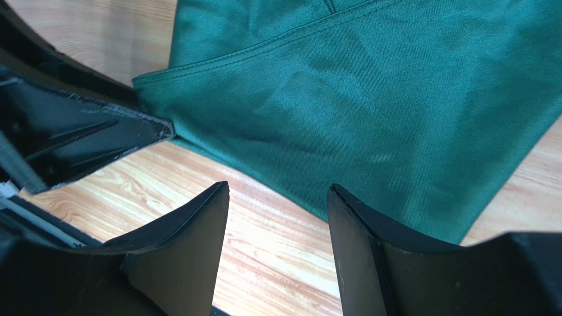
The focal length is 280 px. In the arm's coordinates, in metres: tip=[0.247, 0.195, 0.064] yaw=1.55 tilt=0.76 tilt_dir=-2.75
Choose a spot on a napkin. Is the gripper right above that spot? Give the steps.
Napkin: at (370, 99)
Spot straight below the gripper: (303, 169)
Gap right in the picture ~ 0.042 m
Gap up in the picture ~ 0.047 m
Picture right, in the arm's axes = (cos(yaw), sin(yaw)) = (cos(1.55), sin(1.55)) = (0.021, 1.000)
Picture up, in the arm's axes = (-sin(yaw), cos(yaw)) = (-1.000, 0.021)
Move = gap right * picture right + gap up * picture up = 0.042 * (0.021, 1.000) + 0.047 * (-1.000, 0.021) = (-0.046, 0.043) m
Target = tip + move = (0.247, 0.195) + (-0.046, 0.043) = (0.201, 0.238) m
Length of the move = sqrt((-0.046)**2 + 0.043**2) = 0.063 m
Lined up (within 0.02 m)? 0.063 >= 0.02, so no
